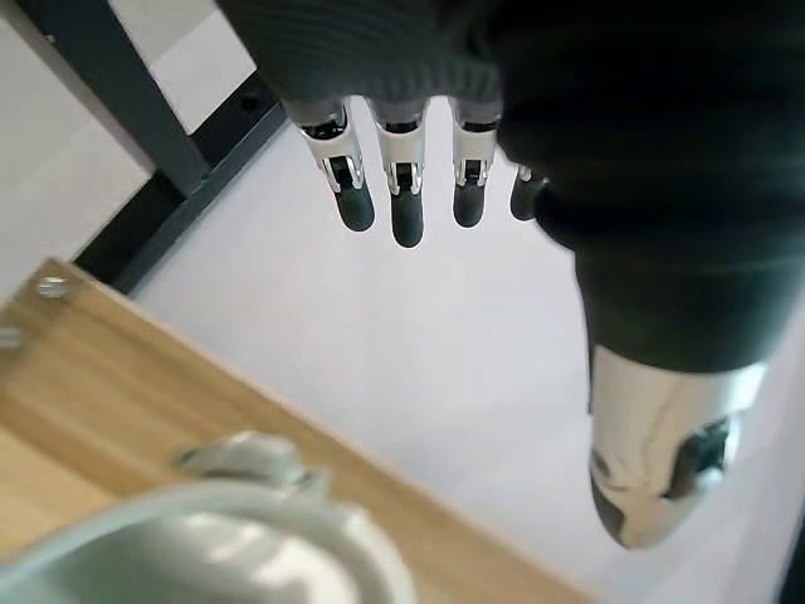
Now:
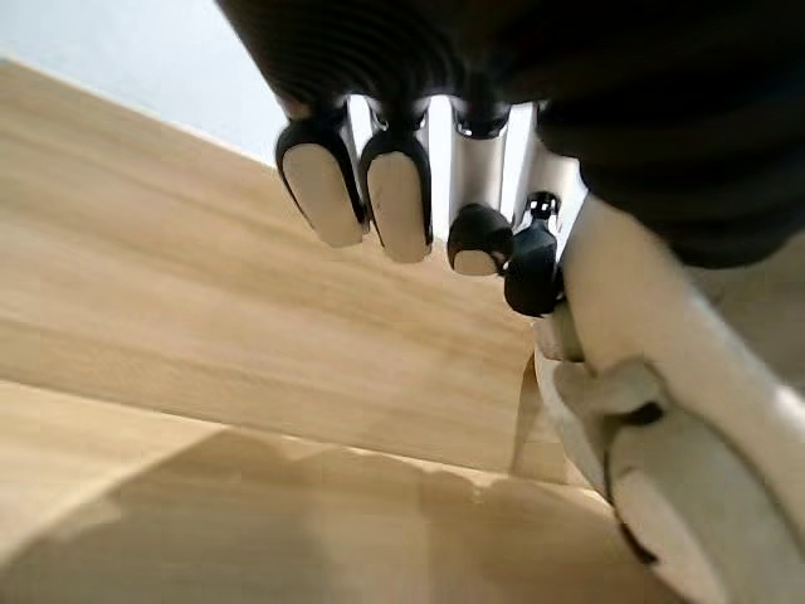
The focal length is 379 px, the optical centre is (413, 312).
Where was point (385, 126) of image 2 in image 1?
on the gripper
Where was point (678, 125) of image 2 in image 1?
on the gripper
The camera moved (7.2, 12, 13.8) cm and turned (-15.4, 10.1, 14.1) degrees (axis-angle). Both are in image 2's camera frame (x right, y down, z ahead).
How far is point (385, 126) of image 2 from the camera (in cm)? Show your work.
Match in image 1: it moves with the camera, so can't triangulate
Depth by eye ≈ 7.8 cm
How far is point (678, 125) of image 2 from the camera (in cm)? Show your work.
Match in image 1: it moves with the camera, so can't triangulate
Depth by eye ≈ 4.6 cm
